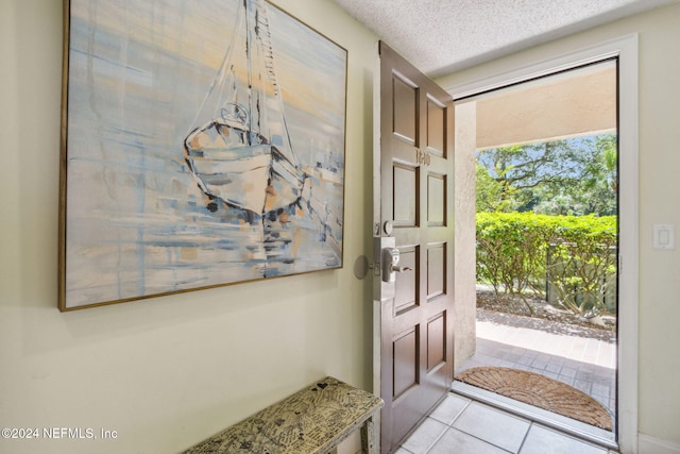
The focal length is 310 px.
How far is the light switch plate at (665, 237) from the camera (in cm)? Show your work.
Opposite edges: (663, 224), (663, 249)
Physical size ≈ 12.7 cm
Size in the image = 249 − 224 = 25 px
Depth = focal length × physical size / size in the image = 310 × 12.7 / 25 = 157.5 cm
